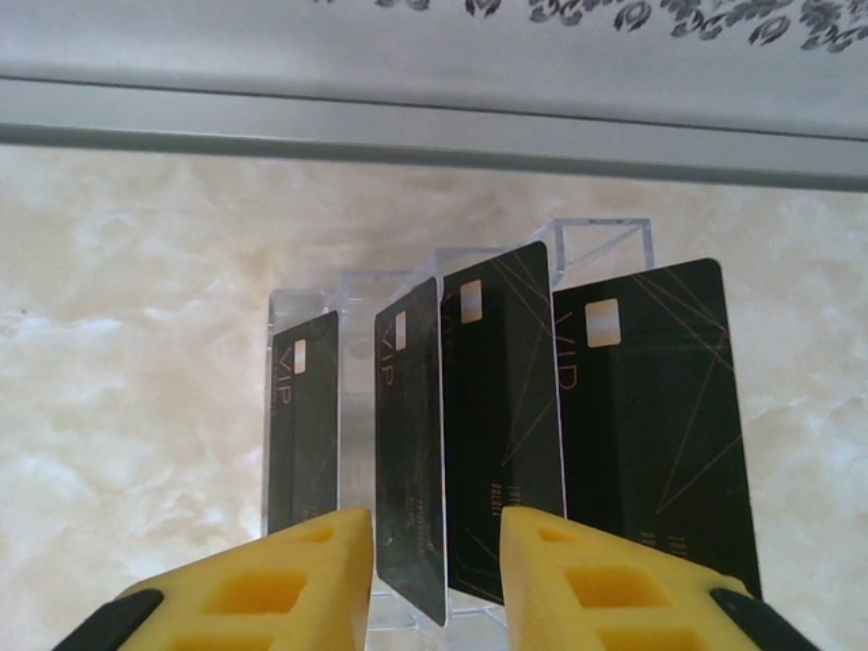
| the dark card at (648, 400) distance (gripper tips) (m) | 0.057 |
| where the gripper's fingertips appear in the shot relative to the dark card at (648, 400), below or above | below |
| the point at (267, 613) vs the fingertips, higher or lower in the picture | lower |
